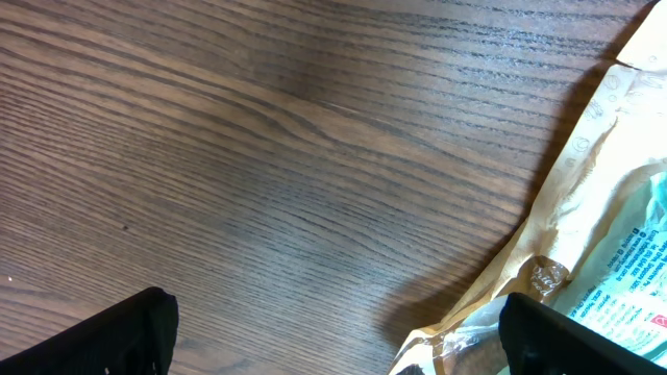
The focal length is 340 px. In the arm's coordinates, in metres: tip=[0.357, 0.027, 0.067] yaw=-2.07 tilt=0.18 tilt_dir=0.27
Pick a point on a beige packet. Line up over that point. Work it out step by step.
Beige packet: at (615, 150)
Going straight down, the gripper lands at: (352, 210)
Gap right in the picture ≈ 0.101 m
Gap up in the picture ≈ 0.037 m
Picture right, in the arm's axes = (cos(yaw), sin(yaw)) = (cos(-2.07), sin(-2.07)) = (-0.479, -0.878)
Picture up, in the arm's axes = (-sin(yaw), cos(yaw)) = (0.878, -0.479)
Move = gap right · picture right + gap up · picture up = 0.101 · (-0.479, -0.878) + 0.037 · (0.878, -0.479) = (-0.016, -0.106) m
Goal = tip + move = (0.357, 0.027) + (-0.016, -0.106) = (0.341, -0.079) m
Distance to move = √((-0.016)² + (-0.106)²) = 0.107 m
Lined up to begin with (within 0.02 m)? 0.107 ≥ 0.02, so no
